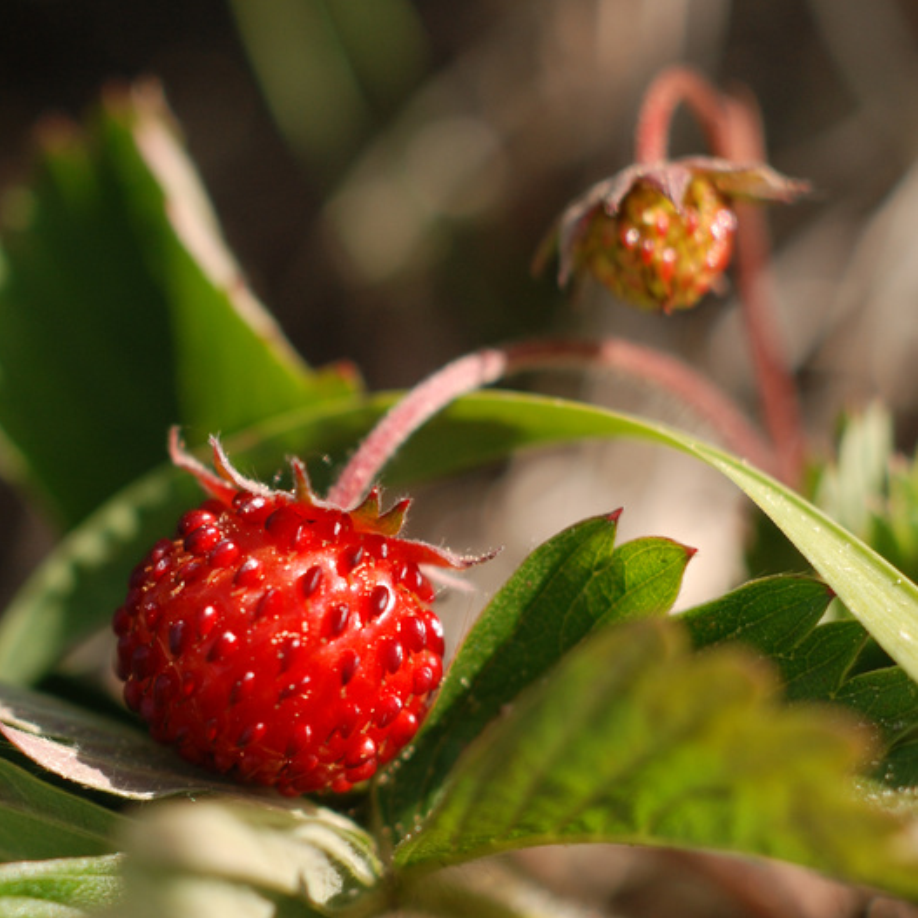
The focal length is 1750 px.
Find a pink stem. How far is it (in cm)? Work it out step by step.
Pixel: (535, 359)
Opposite edges: (364, 438), (723, 392)
Span in the image = √((723 − 364)² + (438 − 392)²) = 362 px
True span ≈ 1.5 cm
Distance from the camera = focal length × true span ÷ span in the image = 1750 × 1.5 ÷ 362 = 7.3 cm
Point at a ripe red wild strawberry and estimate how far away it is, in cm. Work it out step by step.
Pixel: (291, 619)
Opposite edges: (201, 762), (488, 356)
Span in the image = √((488 − 201)² + (762 − 356)²) = 497 px
True span ≈ 1.7 cm
Distance from the camera = focal length × true span ÷ span in the image = 1750 × 1.7 ÷ 497 = 6.0 cm
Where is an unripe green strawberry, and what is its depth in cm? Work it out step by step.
Pixel: (662, 227)
Opposite edges: (539, 263), (805, 183)
Span in the image = √((805 − 539)² + (263 − 183)²) = 278 px
True span ≈ 1.1 cm
Distance from the camera = focal length × true span ÷ span in the image = 1750 × 1.1 ÷ 278 = 6.9 cm
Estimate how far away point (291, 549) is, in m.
0.061
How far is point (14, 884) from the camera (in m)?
0.054
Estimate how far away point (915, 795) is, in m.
0.055
